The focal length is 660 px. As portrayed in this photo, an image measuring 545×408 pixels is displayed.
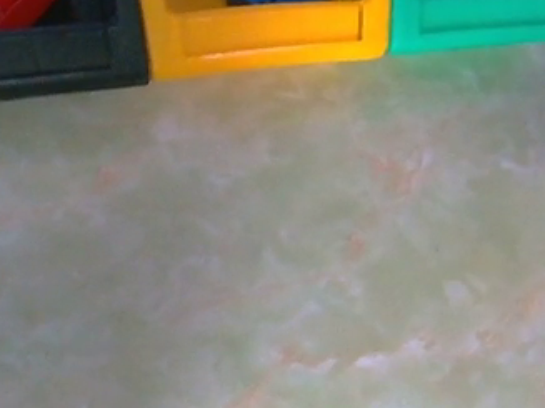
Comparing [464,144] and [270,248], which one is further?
[464,144]

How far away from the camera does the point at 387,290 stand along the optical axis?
31.1 centimetres

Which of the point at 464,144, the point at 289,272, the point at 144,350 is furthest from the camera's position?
the point at 464,144

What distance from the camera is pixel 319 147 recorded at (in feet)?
1.13

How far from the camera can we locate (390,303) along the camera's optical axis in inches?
12.13

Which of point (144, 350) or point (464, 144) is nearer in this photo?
point (144, 350)

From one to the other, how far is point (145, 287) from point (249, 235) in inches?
2.10

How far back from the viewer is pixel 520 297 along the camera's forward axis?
321mm

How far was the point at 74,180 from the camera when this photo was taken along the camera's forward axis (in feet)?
1.03

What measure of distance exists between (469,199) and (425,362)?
3.78 inches

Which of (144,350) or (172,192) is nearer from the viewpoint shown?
(144,350)

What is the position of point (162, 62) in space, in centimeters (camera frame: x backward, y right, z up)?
(-30.9, -4.8, 6.3)

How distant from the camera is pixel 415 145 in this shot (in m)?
0.35

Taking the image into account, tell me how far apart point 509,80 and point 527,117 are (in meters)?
0.03

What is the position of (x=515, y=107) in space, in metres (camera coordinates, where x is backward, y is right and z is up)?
(-0.379, 0.144, 0.057)

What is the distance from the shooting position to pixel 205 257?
0.31m

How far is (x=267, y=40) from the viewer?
322 mm

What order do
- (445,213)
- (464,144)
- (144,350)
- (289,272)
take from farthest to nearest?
1. (464,144)
2. (445,213)
3. (289,272)
4. (144,350)

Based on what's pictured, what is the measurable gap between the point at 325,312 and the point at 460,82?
0.553ft

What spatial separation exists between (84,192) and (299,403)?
0.14 meters

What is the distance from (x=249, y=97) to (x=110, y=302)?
12.9 centimetres

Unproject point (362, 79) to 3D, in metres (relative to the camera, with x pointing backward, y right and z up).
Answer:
(-0.369, 0.051, 0.069)

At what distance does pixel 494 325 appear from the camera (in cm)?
31.1
